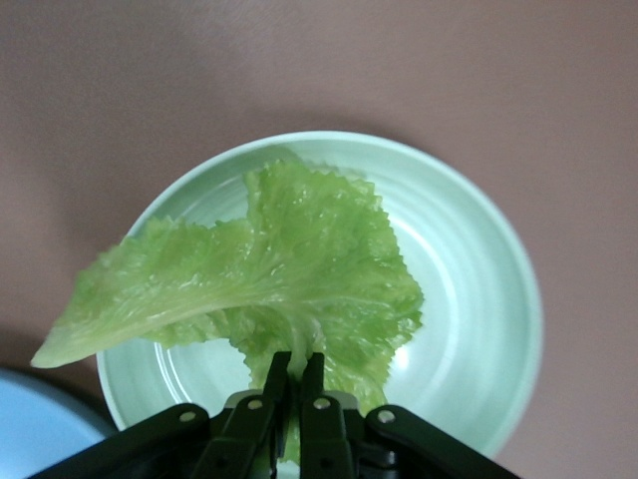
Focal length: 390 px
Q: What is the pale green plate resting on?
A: The plate is on a brownish, plain surface.
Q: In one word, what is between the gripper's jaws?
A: Lettuce
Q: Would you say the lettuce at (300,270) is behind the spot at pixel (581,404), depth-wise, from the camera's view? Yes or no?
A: no
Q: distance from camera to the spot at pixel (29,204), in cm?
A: 17.7
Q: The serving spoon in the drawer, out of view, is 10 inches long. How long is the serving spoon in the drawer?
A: 10 inches
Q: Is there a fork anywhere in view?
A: No, there isn't.
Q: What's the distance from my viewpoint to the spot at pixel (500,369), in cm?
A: 18.6
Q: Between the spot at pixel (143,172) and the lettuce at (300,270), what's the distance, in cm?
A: 8.9
